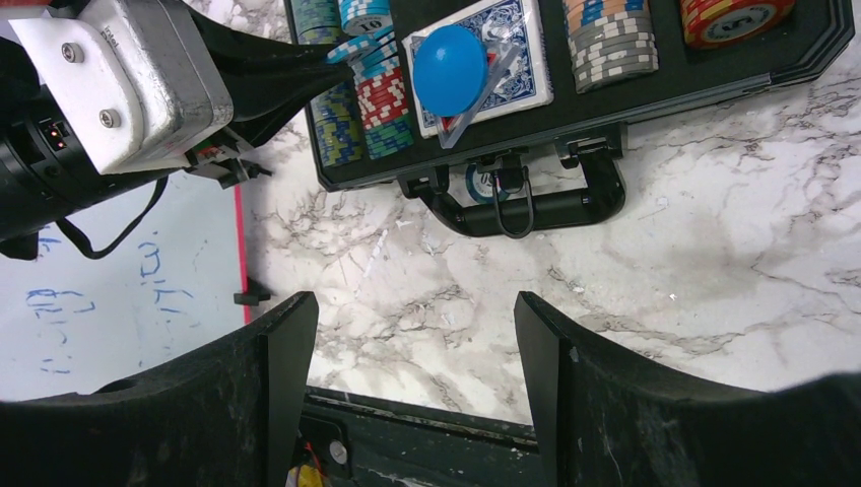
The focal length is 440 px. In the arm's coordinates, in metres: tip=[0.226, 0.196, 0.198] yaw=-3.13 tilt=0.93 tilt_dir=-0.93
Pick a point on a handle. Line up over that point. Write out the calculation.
Handle: at (528, 208)
Spot straight below the gripper: (599, 235)
Gap right in the picture ~ -0.040 m
Gap up in the picture ~ 0.017 m
Picture right, in the arm's axes = (cos(yaw), sin(yaw)) = (cos(-3.13), sin(-3.13)) = (-1.000, -0.012)
Picture up, in the arm's axes = (-sin(yaw), cos(yaw)) = (0.012, -1.000)
Move = gap right * picture right + gap up * picture up = -0.040 * (-1.000, -0.012) + 0.017 * (0.012, -1.000) = (0.040, -0.017) m
Goal = tip + move = (0.226, 0.196) + (0.040, -0.017) = (0.266, 0.179) m
Distance to move = sqrt(0.040**2 + (-0.017)**2) = 0.043 m
Lined up before the move (within 0.02 m)? 0.043 >= 0.02, so no
